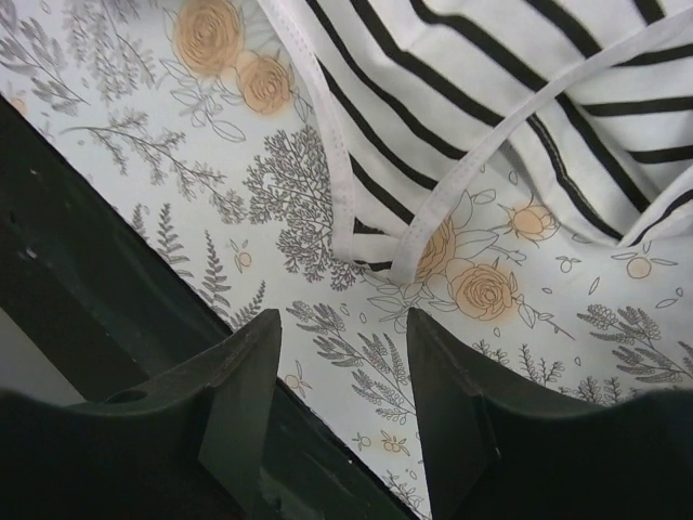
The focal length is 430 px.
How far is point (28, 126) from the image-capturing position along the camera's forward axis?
0.26 m

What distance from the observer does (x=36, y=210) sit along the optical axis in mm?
271

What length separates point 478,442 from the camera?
0.07 metres

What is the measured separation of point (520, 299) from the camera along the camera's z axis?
0.642 ft

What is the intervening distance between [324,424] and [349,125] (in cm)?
16.1

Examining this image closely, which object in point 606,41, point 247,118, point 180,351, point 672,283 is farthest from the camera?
point 180,351

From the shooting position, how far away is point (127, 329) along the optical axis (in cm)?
26.7

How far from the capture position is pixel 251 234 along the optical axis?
22.8cm

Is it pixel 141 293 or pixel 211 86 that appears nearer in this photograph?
pixel 211 86

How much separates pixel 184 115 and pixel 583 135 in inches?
7.63

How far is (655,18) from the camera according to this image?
13.4 cm

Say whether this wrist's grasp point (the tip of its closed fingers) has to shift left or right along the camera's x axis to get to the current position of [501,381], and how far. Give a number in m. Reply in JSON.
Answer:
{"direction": "right", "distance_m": 0.032}

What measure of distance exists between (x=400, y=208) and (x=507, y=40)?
7.4cm

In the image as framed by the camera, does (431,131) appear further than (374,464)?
No

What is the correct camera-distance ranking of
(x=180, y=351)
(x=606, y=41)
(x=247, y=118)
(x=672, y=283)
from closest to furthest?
1. (x=606, y=41)
2. (x=672, y=283)
3. (x=247, y=118)
4. (x=180, y=351)

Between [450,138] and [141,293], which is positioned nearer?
[450,138]

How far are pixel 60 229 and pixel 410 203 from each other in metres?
0.23

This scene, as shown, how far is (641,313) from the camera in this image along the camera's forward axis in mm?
182

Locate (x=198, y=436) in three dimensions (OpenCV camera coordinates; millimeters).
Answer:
(-24, 28, 68)

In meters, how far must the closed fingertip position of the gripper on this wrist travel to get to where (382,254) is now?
0.05

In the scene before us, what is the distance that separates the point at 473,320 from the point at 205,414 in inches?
6.18

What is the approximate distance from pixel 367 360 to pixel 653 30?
177 millimetres

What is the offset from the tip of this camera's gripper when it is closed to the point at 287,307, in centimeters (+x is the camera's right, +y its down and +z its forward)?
(-3.1, 0.4, 8.2)

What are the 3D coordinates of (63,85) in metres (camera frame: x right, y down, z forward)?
(-0.165, -0.105, 0.245)

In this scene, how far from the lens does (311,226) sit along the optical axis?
0.22m

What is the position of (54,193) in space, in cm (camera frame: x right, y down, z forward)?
(-18.4, -4.5, 26.5)

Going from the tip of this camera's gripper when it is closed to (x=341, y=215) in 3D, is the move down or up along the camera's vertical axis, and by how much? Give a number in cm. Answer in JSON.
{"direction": "up", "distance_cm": 4.2}
